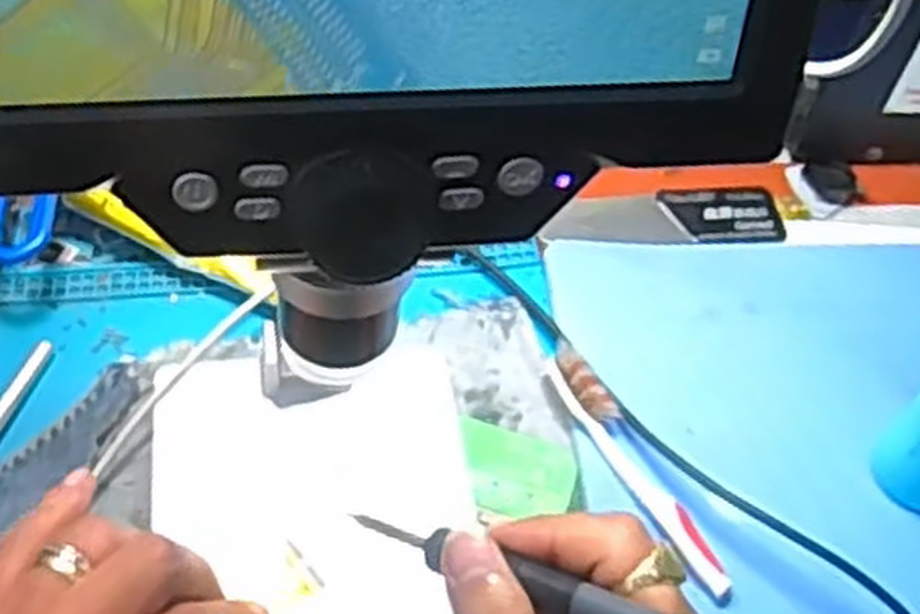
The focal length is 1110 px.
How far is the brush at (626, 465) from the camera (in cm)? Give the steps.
Edges: (554, 354), (726, 605)
Physical size parallel to the image plane ~ 11.8 cm
Size in the image = sqrt((726 - 554)**2 + (605 - 354)**2) = 304 px
Distance from the camera = focal length * physical size / size in the image = 1110 * 11.8 / 304 = 43.1 cm
